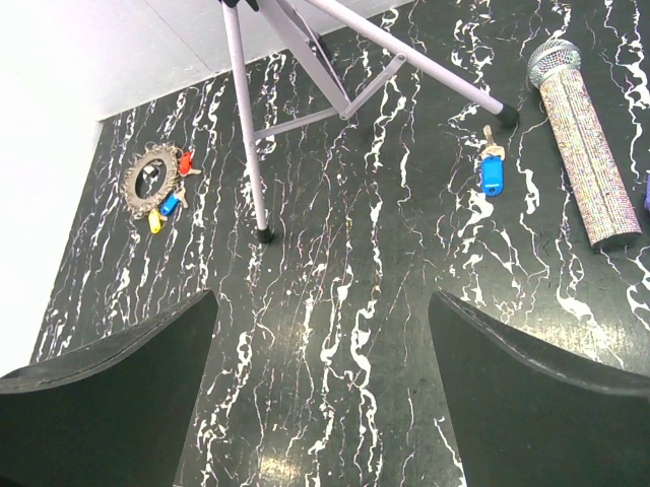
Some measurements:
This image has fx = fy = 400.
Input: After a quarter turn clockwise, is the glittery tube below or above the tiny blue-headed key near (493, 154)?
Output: below
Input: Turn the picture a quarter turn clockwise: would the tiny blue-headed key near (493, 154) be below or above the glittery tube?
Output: above
